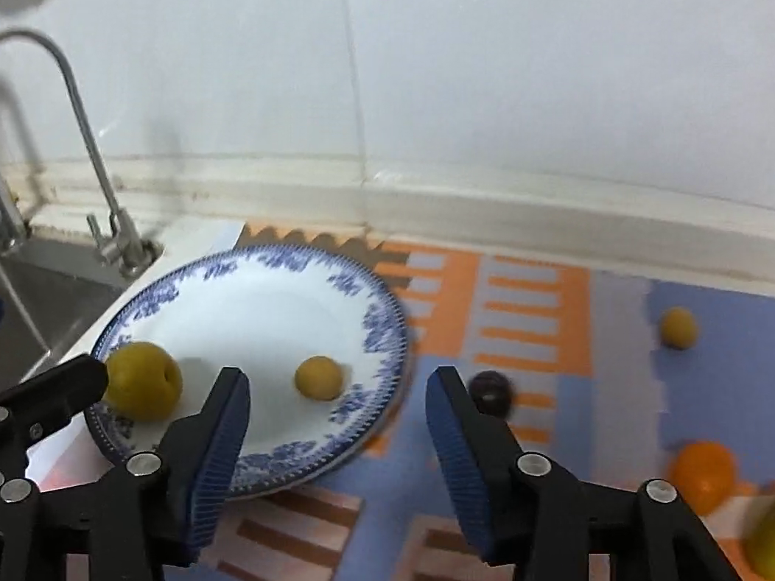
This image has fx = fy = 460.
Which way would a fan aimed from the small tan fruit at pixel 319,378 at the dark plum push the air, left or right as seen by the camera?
Right.
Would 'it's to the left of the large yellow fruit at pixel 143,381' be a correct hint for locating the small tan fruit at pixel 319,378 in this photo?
No.
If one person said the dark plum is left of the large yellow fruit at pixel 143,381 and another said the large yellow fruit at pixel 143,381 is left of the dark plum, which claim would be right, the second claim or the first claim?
The second claim.
